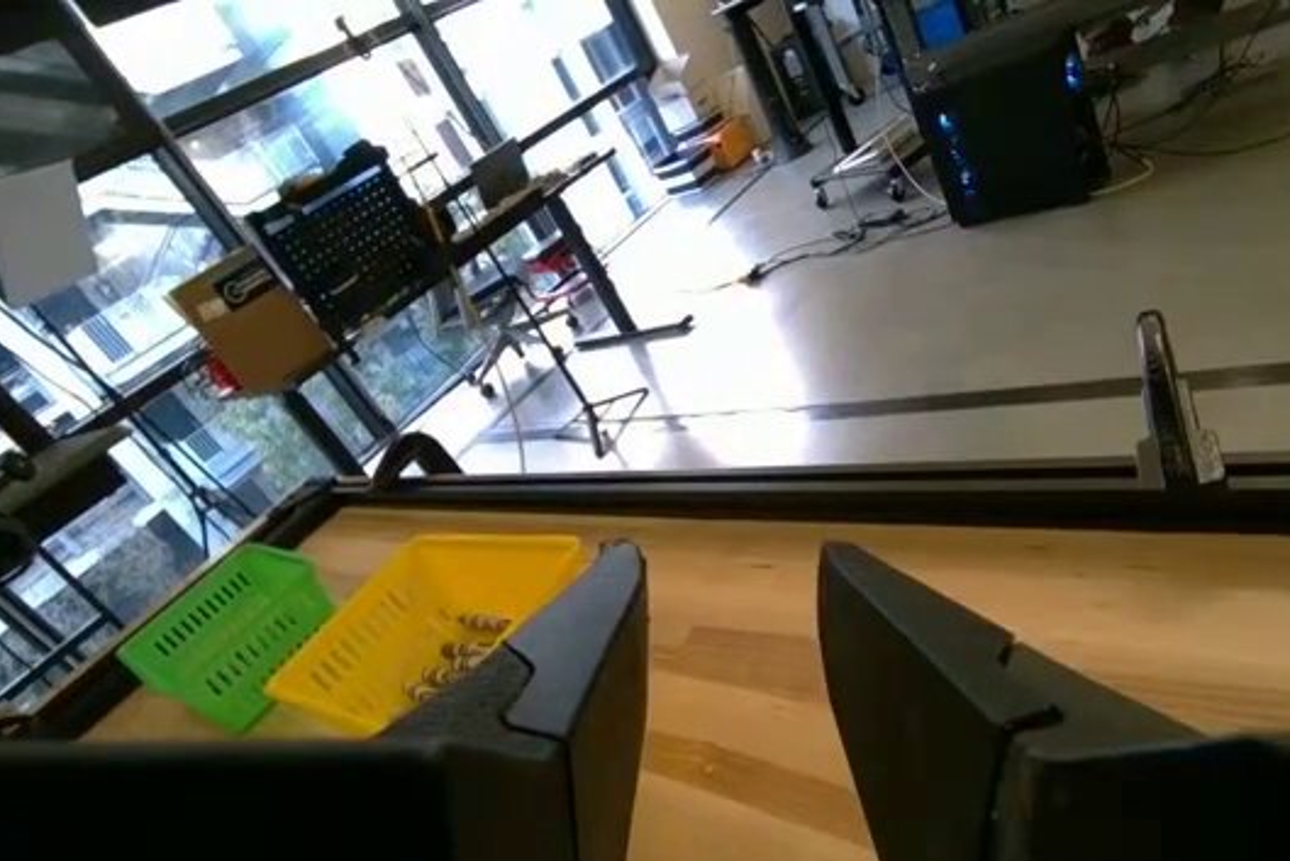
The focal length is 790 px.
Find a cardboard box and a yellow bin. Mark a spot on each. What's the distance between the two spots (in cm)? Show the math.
Cardboard box: at (249, 318), depth ≈ 223.0 cm
Yellow bin: at (454, 574), depth ≈ 44.7 cm
Gap in the image plane ≈ 115.1 cm
Depth gap = 223.0 − 44.7 = 178.3 cm
Straight-line distance = √(gap in the image plane² + depth gap²) = √(115.1² + 178.3²) = 212.2 cm
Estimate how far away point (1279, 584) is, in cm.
24.3
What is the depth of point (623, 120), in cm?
513.5
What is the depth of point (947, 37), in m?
3.175
